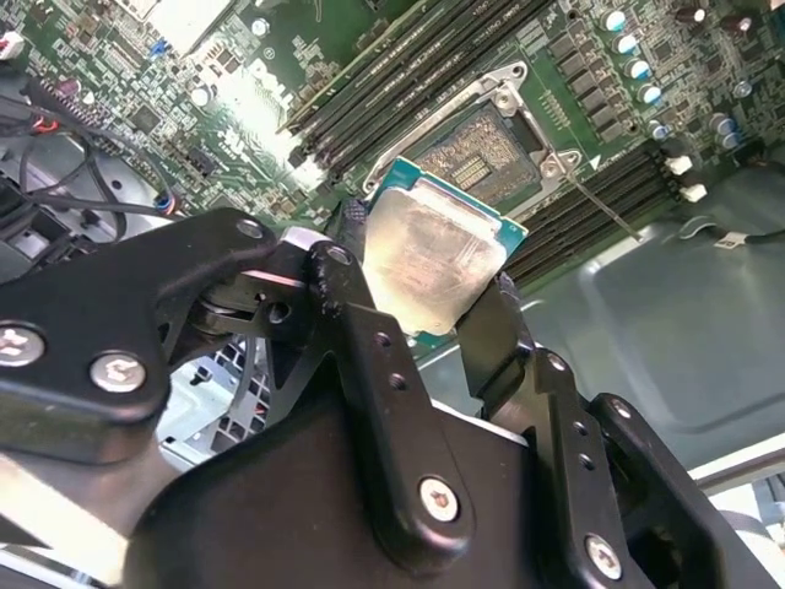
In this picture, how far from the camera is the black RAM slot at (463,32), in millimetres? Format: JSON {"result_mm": 223}
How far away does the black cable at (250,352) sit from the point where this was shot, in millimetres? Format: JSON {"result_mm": 269}
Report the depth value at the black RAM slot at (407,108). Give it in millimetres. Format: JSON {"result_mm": 244}
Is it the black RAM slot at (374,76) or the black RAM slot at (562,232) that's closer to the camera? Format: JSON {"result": "black RAM slot at (374,76)"}
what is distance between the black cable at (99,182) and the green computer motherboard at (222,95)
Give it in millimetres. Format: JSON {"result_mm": 87}
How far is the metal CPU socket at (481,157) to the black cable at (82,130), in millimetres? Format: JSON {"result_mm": 207}
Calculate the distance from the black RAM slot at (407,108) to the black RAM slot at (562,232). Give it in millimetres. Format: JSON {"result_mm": 114}
